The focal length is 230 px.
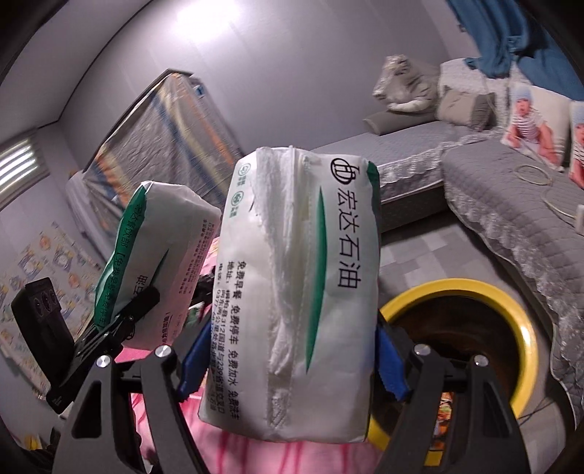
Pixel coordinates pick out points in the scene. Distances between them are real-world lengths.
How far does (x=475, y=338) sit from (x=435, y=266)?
0.76 metres

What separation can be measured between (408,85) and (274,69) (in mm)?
1110

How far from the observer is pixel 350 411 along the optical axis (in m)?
0.08

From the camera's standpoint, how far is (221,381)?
86 millimetres

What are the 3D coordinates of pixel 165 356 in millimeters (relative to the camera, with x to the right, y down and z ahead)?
(-48, 41, 68)

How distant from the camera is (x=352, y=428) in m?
0.08

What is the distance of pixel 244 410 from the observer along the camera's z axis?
0.265 ft

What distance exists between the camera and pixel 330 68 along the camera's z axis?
140.4 cm

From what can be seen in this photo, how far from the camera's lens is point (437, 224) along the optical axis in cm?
110.2

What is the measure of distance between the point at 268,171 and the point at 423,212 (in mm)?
1229

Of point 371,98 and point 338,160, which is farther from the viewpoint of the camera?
point 371,98

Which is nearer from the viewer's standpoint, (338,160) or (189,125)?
(338,160)

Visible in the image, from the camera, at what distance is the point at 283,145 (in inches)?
72.78

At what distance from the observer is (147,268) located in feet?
0.58

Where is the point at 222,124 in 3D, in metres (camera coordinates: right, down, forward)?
(-0.581, -1.038, 1.615)

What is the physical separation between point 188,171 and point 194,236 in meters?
1.56

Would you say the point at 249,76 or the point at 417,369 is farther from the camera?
the point at 249,76

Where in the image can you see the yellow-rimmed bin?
(511,314)
